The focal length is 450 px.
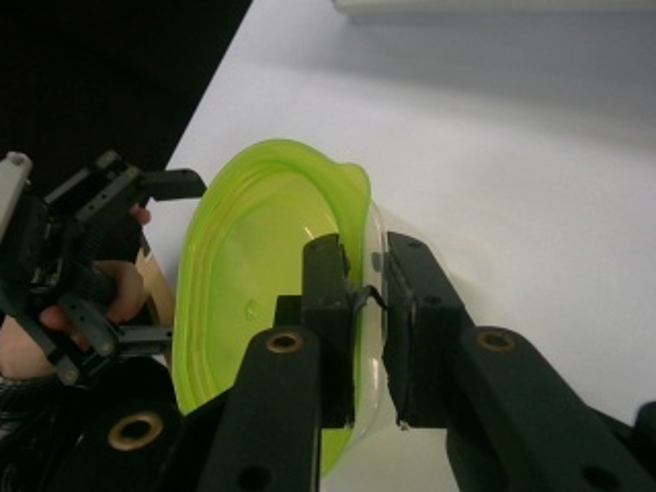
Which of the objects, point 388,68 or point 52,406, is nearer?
point 388,68

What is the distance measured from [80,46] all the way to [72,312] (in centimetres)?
99.8

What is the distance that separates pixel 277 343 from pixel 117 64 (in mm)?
1196

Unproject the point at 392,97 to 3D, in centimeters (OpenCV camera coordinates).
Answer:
(3.5, -8.1, 24.1)

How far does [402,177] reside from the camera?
0.710 feet

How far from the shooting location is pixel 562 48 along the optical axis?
174 mm

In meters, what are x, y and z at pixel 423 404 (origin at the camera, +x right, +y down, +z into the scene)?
(0.017, 0.029, 0.082)

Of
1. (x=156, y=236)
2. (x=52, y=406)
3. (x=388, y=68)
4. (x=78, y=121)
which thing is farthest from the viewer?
(x=78, y=121)

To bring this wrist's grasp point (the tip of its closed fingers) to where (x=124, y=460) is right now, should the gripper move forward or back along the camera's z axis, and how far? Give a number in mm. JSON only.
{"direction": "back", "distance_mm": 60}

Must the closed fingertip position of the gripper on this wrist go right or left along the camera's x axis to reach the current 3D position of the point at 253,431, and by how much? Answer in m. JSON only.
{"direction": "left", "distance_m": 0.017}

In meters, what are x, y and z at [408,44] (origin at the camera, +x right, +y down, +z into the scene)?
(0.044, -0.111, 0.244)

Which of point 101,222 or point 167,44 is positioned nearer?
point 101,222

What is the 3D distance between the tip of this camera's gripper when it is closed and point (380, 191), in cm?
11.9

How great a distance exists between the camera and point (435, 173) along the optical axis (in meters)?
0.202

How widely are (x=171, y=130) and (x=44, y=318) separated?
1.043 meters

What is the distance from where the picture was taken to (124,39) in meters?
1.049

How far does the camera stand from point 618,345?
0.430ft

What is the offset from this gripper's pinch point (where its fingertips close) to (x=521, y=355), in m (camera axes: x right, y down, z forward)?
(0.023, 0.011, -0.043)

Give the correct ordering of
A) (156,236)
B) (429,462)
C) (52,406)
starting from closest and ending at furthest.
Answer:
1. (429,462)
2. (52,406)
3. (156,236)

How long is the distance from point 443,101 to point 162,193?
0.187 metres

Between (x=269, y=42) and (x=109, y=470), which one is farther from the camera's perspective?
(x=269, y=42)

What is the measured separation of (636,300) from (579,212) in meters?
0.034

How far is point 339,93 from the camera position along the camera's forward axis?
27.9 centimetres

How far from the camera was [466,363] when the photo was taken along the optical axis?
2.75 inches

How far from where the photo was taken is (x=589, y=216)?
14.8 centimetres

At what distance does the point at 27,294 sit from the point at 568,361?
27.0 centimetres

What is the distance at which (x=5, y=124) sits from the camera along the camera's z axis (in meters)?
0.981
